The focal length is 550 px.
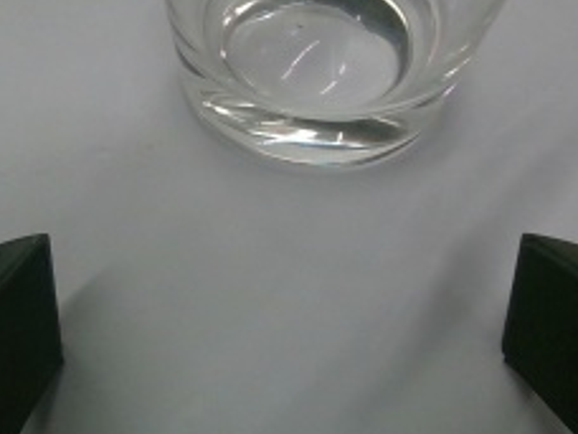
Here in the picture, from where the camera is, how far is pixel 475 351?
0.109 meters

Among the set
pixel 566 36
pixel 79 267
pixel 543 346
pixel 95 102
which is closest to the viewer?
pixel 543 346

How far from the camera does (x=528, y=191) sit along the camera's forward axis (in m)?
0.127

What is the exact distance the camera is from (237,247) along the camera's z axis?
114mm

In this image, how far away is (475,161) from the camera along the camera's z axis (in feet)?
0.427

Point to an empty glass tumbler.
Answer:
(325, 39)

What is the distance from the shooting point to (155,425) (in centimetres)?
9.6

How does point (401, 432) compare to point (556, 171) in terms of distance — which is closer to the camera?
point (401, 432)

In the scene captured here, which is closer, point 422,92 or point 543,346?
point 543,346

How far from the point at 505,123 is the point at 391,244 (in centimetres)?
4.5

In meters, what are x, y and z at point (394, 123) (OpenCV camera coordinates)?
(0.023, -0.021, 0.128)

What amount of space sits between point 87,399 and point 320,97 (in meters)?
0.083

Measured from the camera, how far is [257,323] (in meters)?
0.107

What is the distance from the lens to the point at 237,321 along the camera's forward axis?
0.350 feet

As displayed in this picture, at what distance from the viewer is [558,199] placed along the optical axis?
127mm

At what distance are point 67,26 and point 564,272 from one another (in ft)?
0.418

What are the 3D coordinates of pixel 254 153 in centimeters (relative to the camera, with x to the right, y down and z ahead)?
(-0.8, -1.4, 12.6)

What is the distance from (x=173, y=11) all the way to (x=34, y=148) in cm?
4.7
